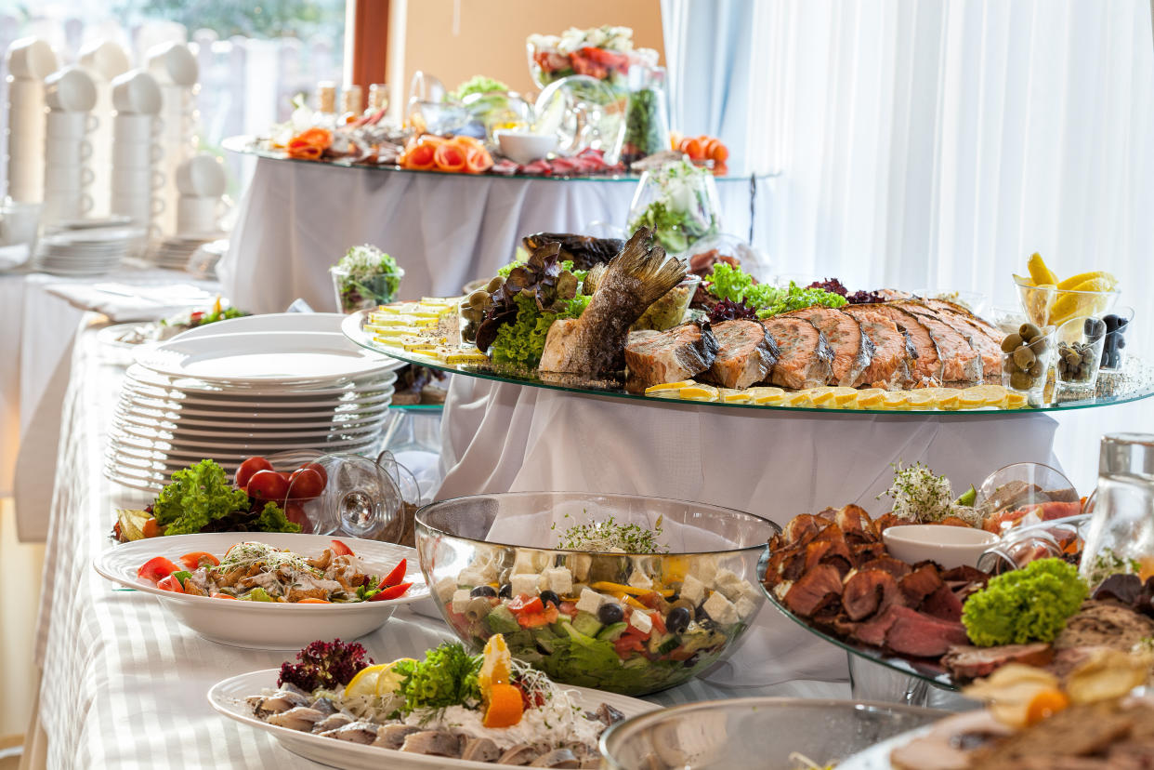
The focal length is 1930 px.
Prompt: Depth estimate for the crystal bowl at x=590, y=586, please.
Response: The distance from the camera to the crystal bowl at x=590, y=586 comes out to 1.48m.

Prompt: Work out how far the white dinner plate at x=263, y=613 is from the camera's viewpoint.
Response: The image puts the white dinner plate at x=263, y=613 at a depth of 1.59m.

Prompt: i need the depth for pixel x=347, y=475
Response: In camera coordinates, pixel x=347, y=475 has a depth of 1.85m.

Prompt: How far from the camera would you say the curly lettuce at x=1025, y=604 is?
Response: From the viewpoint of this photo, the curly lettuce at x=1025, y=604 is 1.22m away.

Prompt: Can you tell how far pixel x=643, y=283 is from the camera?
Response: Looking through the camera, pixel x=643, y=283 is about 1.71m away.

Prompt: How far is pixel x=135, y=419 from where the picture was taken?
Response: Looking through the camera, pixel x=135, y=419 is about 2.11m away.

